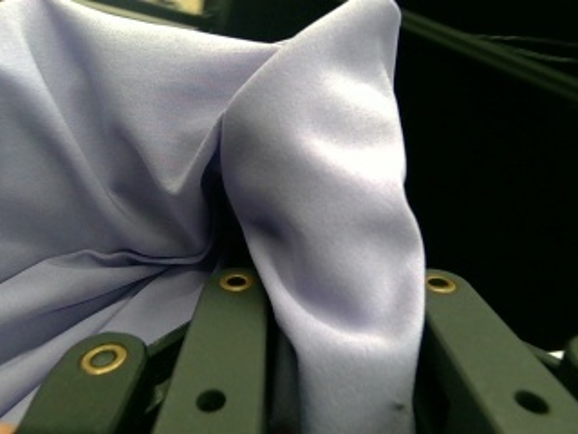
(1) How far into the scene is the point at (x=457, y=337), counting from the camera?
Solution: 6.4cm
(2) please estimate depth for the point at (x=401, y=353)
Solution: 6.3cm
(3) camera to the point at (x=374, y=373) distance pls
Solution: 6.2cm
